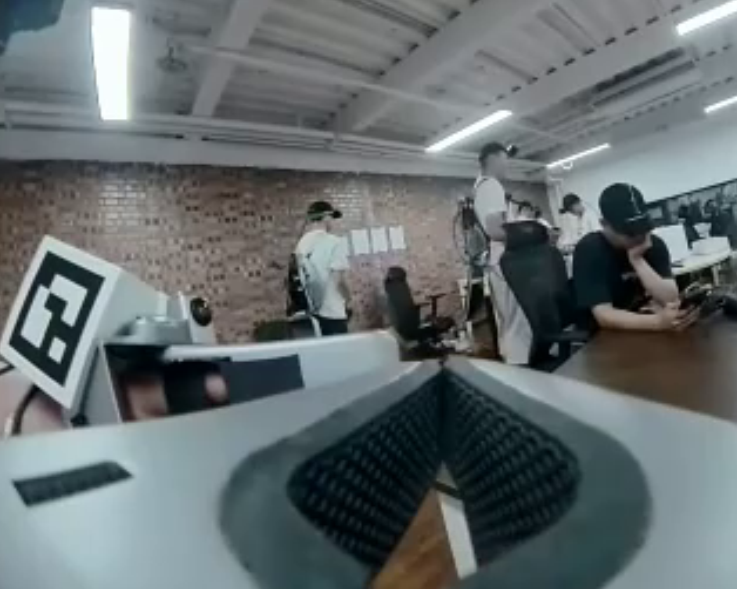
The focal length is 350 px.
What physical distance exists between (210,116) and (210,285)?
1.557 meters

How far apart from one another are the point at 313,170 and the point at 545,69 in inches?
115.42

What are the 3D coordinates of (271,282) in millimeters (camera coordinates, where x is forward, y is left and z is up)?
(3741, 1004, 99)

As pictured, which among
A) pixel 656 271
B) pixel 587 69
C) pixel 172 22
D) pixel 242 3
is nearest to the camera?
pixel 656 271

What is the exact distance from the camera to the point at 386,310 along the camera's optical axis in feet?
14.711

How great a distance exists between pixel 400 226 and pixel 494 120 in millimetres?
2034

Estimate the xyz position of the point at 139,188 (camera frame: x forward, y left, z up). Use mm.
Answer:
(3041, 2174, 852)

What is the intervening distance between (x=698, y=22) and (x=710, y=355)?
8.140ft

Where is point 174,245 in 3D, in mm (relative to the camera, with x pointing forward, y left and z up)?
(3228, 1821, 379)

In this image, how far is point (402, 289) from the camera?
4.139m

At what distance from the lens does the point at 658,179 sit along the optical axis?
3959mm

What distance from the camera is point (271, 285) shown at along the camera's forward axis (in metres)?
3.731

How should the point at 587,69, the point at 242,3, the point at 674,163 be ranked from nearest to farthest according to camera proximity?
the point at 242,3 → the point at 587,69 → the point at 674,163

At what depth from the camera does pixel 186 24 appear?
6.481ft

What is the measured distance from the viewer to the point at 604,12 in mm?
1961

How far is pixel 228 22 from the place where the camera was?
5.366 feet

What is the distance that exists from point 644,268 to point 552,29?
8.699 ft

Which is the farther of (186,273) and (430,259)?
(430,259)

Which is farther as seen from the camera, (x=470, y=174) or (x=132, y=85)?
(x=470, y=174)

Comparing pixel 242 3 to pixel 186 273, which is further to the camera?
pixel 186 273

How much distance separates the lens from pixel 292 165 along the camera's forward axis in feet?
12.436

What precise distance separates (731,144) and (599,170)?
2032 millimetres

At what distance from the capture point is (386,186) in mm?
4559
